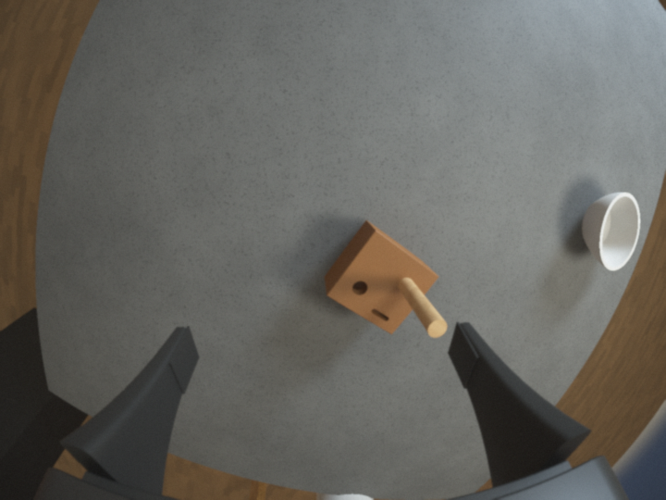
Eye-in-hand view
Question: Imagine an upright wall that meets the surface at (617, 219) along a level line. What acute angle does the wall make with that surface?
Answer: 27 deg

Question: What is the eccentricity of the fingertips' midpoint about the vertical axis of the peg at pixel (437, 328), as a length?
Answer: 2.7in

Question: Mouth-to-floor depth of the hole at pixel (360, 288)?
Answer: 0.4in

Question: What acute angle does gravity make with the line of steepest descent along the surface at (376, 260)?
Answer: 90 deg

